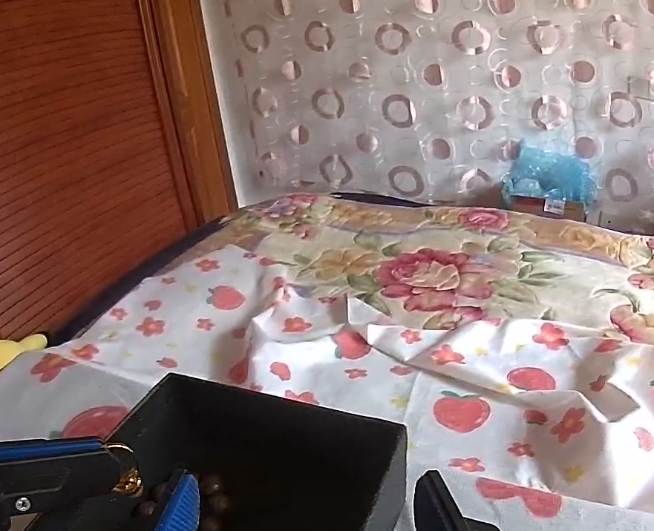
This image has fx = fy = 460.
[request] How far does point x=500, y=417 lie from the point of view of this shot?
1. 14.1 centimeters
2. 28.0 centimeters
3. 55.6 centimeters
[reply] 3
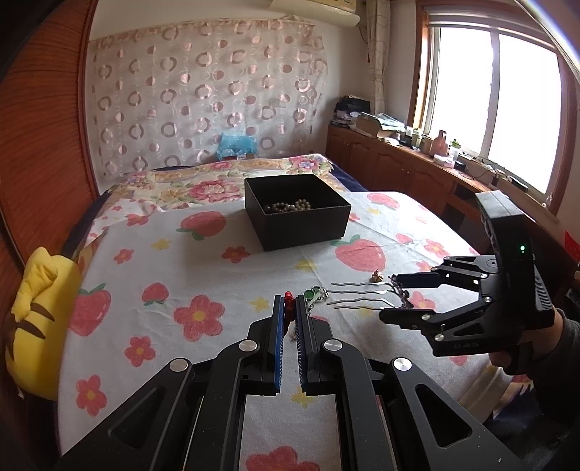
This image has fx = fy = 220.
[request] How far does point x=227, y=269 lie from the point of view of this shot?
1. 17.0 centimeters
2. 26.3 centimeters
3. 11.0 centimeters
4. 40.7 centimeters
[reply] 2
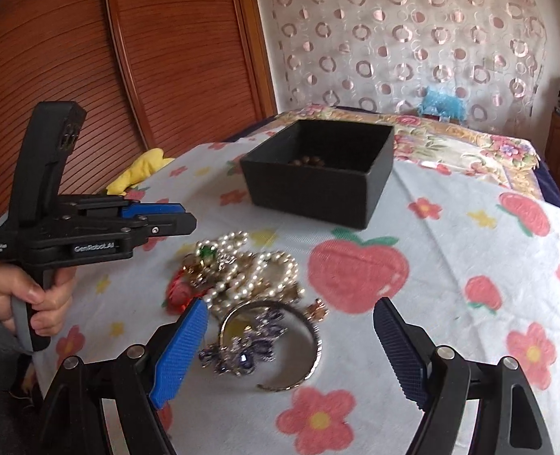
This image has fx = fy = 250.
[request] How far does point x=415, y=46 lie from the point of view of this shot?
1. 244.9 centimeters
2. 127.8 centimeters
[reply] 2
